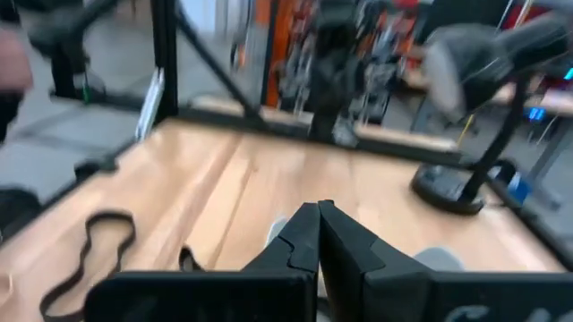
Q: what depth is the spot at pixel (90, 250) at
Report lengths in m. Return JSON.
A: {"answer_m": 0.323}
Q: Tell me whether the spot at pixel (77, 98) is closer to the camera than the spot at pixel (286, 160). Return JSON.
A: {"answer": false}
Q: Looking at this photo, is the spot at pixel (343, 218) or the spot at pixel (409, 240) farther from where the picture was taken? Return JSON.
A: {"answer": "spot at pixel (409, 240)"}
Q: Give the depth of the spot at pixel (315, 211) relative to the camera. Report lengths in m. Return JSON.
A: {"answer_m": 0.093}
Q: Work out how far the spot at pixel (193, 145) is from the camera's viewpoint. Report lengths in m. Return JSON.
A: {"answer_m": 0.570}
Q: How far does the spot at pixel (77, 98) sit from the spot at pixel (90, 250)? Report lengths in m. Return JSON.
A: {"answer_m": 0.494}
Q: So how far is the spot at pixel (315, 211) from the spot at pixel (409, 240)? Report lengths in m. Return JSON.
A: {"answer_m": 0.381}
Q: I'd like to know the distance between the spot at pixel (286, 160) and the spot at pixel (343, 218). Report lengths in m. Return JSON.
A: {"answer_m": 0.487}
